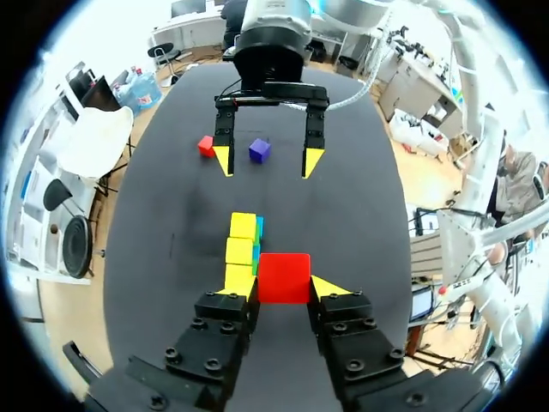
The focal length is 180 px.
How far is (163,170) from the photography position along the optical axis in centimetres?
32.0

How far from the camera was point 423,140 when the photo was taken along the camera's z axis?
1.437m

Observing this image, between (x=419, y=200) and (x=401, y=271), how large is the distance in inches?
55.92

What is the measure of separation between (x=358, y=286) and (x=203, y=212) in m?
0.319

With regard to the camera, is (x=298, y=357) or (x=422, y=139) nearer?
(x=298, y=357)

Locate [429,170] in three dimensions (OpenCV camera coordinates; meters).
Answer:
(1.630, -0.439, 1.487)

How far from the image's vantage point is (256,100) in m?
0.187

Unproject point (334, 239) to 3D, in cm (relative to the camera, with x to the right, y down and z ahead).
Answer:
(9.5, 5.4, 32.1)

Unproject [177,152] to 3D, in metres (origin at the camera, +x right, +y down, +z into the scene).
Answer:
(-0.232, -0.127, 0.338)

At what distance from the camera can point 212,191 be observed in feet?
1.050

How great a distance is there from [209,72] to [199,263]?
600 millimetres

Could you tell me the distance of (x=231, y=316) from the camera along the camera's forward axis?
2.61 inches

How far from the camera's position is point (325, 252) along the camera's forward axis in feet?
1.022

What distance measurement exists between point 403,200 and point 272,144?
34.0cm

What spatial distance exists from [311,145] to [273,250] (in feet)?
0.609

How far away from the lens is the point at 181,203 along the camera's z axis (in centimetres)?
30.4

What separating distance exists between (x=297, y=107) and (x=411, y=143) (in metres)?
1.882

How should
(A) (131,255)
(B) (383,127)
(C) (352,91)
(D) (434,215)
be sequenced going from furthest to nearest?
(D) (434,215), (C) (352,91), (B) (383,127), (A) (131,255)

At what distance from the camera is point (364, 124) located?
1.438 ft

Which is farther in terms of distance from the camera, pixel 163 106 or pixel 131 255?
pixel 163 106

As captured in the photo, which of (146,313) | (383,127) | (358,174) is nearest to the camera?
(146,313)

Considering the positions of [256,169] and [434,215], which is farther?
[434,215]

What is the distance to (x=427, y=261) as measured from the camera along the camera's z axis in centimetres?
49.3
